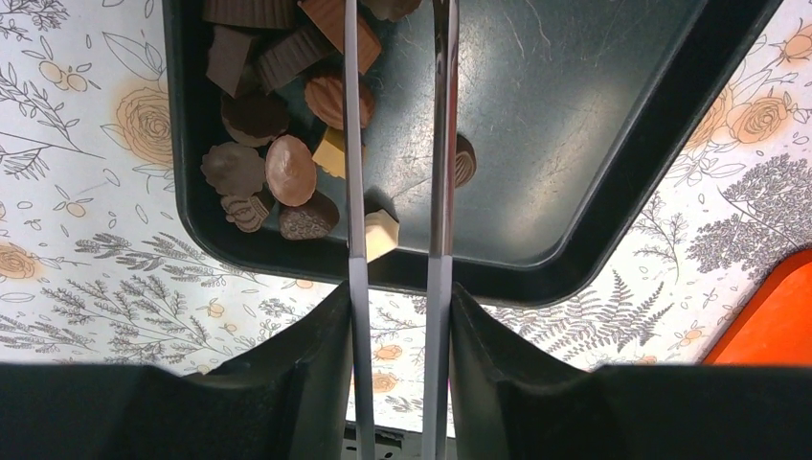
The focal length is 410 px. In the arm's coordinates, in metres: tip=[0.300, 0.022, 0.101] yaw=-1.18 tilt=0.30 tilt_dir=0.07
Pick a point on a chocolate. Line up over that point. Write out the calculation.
Chocolate: pixel (286, 173)
Going straight down, the gripper lands at: (387, 172)
Offset right in the image: about -0.051 m
Offset up in the image: about 0.010 m
Image right, in the arm's axes = (cos(yaw), sin(yaw)) = (cos(-1.18), sin(-1.18)) = (0.381, -0.925)
Image up, in the arm's axes = (-sin(yaw), cos(yaw)) = (0.925, 0.381)
Move = offset right * image right + offset up * image up = -0.051 * (0.381, -0.925) + 0.010 * (0.925, 0.381) = (-0.010, 0.051) m
Goal = tip + move = (0.300, 0.022) + (-0.010, 0.051) = (0.290, 0.073) m
Distance to move = sqrt((-0.010)^2 + 0.051^2) = 0.052 m
Lined up already (within 0.02 m)? 0.052 >= 0.02, so no
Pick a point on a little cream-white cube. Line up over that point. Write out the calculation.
Little cream-white cube: pixel (381, 233)
Going straight down, the gripper lands at: (387, 172)
Offset right in the image: about -0.006 m
Offset up in the image: about -0.025 m
Image right, in the arm's axes = (cos(yaw), sin(yaw)) = (cos(-1.18), sin(-1.18)) = (0.381, -0.925)
Image up, in the arm's axes = (-sin(yaw), cos(yaw)) = (0.925, 0.381)
Move = offset right * image right + offset up * image up = -0.006 * (0.381, -0.925) + (-0.025) * (0.925, 0.381) = (-0.025, -0.004) m
Goal = tip + move = (0.300, 0.022) + (-0.025, -0.004) = (0.275, 0.018) m
Distance to move = sqrt((-0.025)^2 + (-0.004)^2) = 0.025 m
Lined up already (within 0.02 m)? 0.025 >= 0.02, so no
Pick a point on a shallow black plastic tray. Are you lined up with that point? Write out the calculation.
Shallow black plastic tray: pixel (594, 230)
Going straight down, the gripper lands at: (387, 172)
Offset right in the image: about 0.123 m
Offset up in the image: about -0.037 m
Image right, in the arm's axes = (cos(yaw), sin(yaw)) = (cos(-1.18), sin(-1.18)) = (0.381, -0.925)
Image up, in the arm's axes = (-sin(yaw), cos(yaw)) = (0.925, 0.381)
Move = offset right * image right + offset up * image up = 0.123 * (0.381, -0.925) + (-0.037) * (0.925, 0.381) = (0.013, -0.128) m
Goal = tip + move = (0.300, 0.022) + (0.013, -0.128) = (0.313, -0.106) m
Distance to move = sqrt(0.013^2 + (-0.128)^2) = 0.129 m
Lined up (within 0.02 m)? 0.129 >= 0.02, so no
